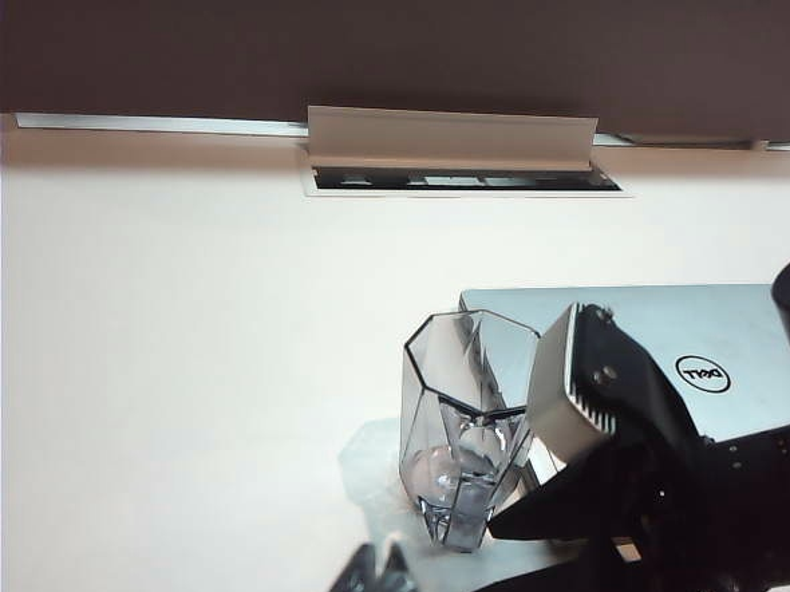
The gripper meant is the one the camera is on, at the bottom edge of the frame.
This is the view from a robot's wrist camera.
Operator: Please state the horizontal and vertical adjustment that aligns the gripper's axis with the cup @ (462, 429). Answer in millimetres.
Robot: 18 mm right and 99 mm down.
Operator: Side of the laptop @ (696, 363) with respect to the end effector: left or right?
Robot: Right.
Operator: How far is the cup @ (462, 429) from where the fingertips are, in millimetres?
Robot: 186 mm.
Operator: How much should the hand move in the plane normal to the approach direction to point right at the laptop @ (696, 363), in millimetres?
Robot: 201 mm right and 171 mm down.
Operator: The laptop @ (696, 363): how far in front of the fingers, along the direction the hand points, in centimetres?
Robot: 32.7 cm.
